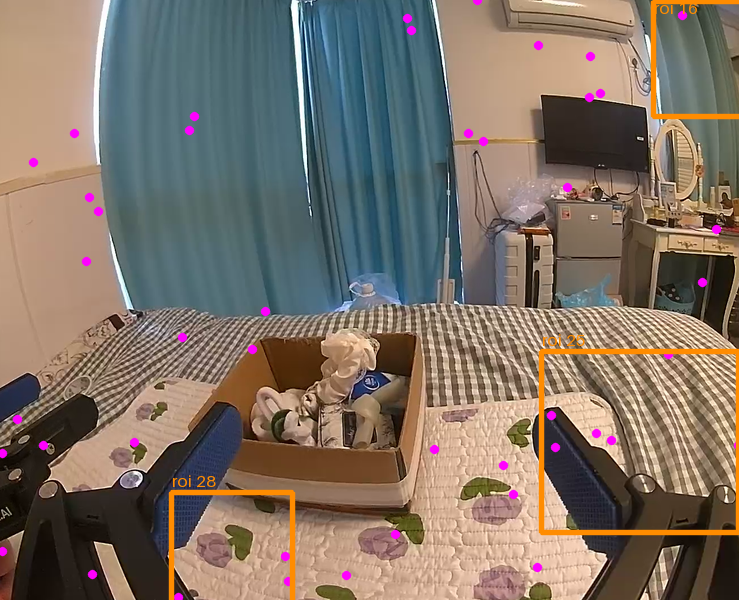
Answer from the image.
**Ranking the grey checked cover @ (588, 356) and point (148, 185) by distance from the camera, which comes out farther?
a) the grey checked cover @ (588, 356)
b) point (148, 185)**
b) point (148, 185)

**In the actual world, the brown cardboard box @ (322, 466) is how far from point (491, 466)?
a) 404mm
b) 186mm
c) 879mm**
b) 186mm

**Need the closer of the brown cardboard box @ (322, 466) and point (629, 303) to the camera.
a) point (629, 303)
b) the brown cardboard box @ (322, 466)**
b) the brown cardboard box @ (322, 466)

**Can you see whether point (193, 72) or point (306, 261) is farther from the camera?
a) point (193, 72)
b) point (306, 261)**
b) point (306, 261)

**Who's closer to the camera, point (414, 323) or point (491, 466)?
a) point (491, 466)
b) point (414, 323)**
a) point (491, 466)

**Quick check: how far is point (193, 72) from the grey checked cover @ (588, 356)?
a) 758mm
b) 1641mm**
b) 1641mm

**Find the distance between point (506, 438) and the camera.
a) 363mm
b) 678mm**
a) 363mm

